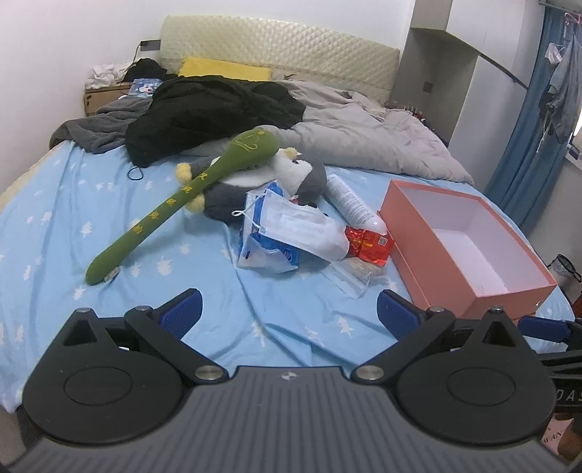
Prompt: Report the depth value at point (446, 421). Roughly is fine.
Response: 0.04 m, roughly.

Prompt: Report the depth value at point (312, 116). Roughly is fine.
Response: 1.01 m, roughly.

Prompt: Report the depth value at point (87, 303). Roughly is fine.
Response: 0.30 m, roughly.

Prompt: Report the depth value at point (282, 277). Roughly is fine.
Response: 0.44 m, roughly.

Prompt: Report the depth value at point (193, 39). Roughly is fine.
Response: 1.51 m, roughly.

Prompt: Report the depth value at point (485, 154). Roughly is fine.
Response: 1.87 m, roughly.

